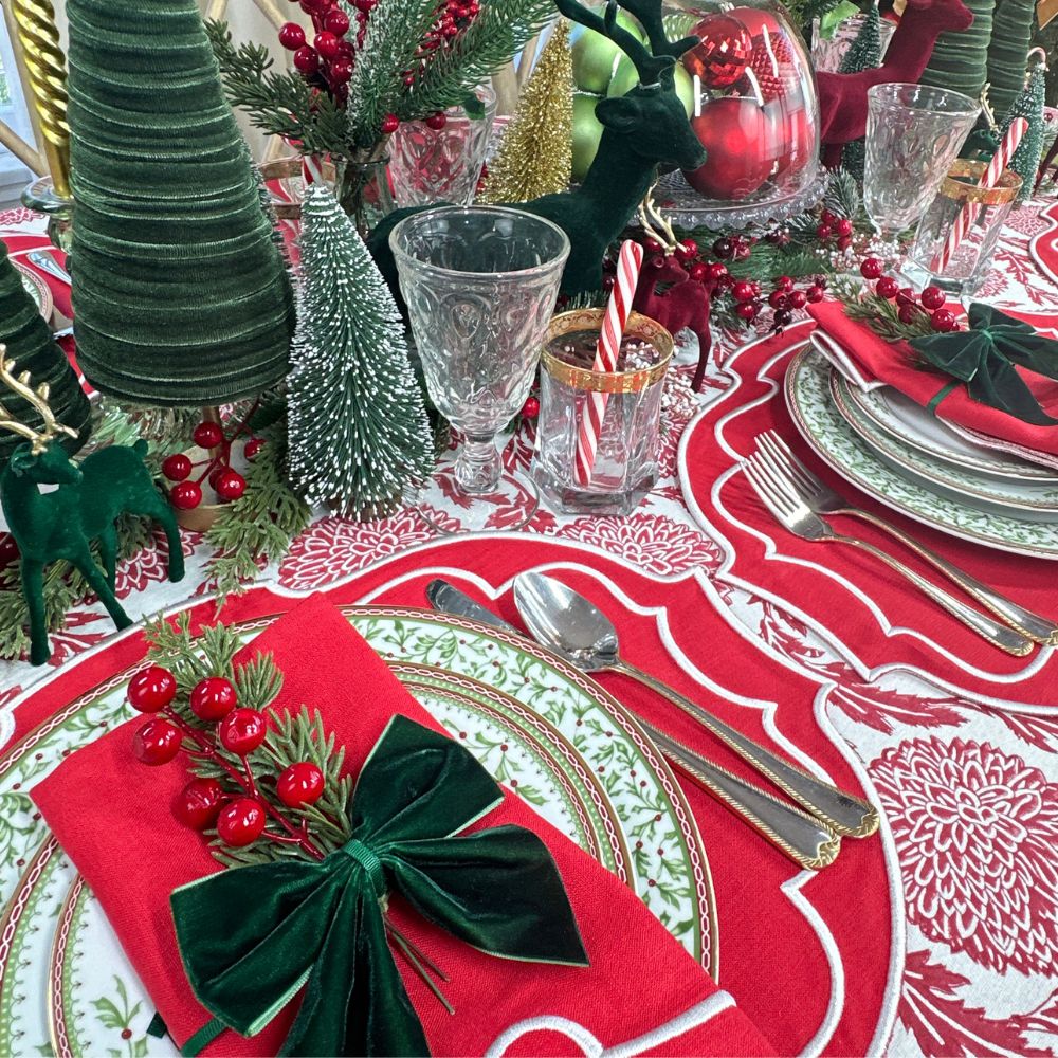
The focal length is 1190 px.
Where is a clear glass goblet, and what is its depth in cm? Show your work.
Pixel: (478, 340)
Opposite edges: (478, 206), (481, 527)
Apparent size = √((481 - 478)² + (527 - 206)²) = 321 px
True size ≈ 15.0 cm
Depth = focal length × true size / apparent size = 1190 × 15.0 / 321 = 55.6 cm
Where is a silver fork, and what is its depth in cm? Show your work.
Pixel: (824, 533)
Opposite edges: (740, 463), (1029, 652)
Apparent size = √((1029 - 740)² + (652 - 463)²) = 345 px
True size ≈ 17.0 cm
Depth = focal length × true size / apparent size = 1190 × 17.0 / 345 = 58.6 cm
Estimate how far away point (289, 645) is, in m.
0.45
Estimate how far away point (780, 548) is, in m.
0.58
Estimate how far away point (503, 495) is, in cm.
60.3
